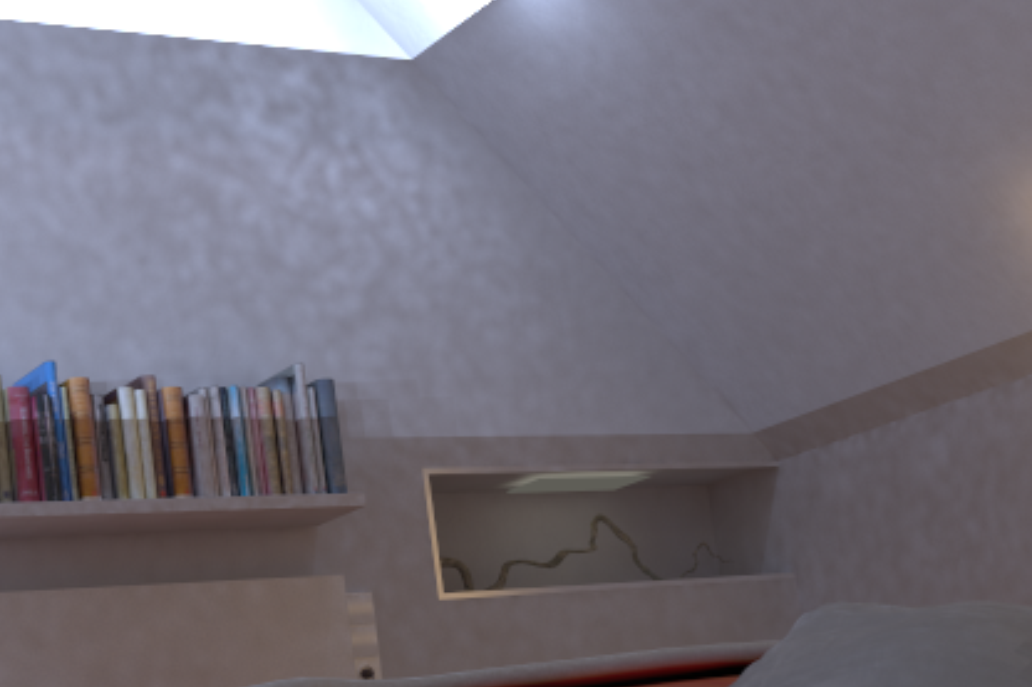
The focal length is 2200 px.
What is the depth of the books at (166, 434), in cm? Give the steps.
Opposite edges: (152, 375), (188, 495)
Actual span: about 25.3 cm
Span in pixels = sqrt((188 - 152)^2 + (495 - 375)^2) = 125 px
Depth = focal length * actual span / span in pixels = 2200 * 25.3 / 125 = 445.3 cm
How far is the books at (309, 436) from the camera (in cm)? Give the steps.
Opposite edges: (290, 366), (335, 493)
Actual span: about 28.4 cm
Span in pixels = sqrt((335 - 290)^2 + (493 - 366)^2) = 135 px
Depth = focal length * actual span / span in pixels = 2200 * 28.4 / 135 = 462.8 cm
